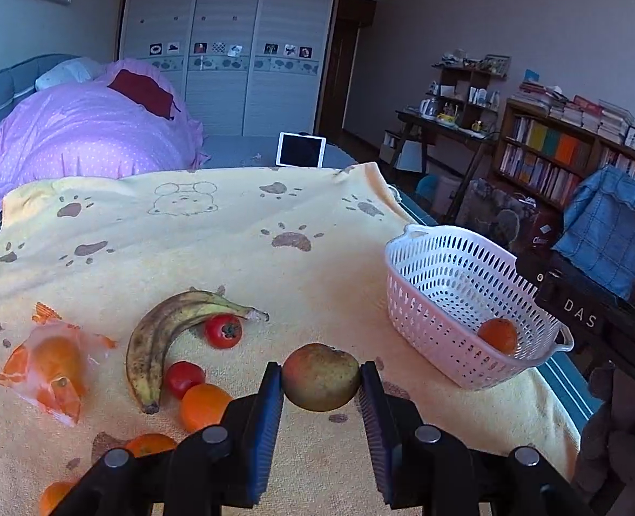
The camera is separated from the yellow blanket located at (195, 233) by 37 cm.
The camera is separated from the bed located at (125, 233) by 36 cm.
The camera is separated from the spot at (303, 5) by 295 cm.
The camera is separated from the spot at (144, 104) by 148 cm.
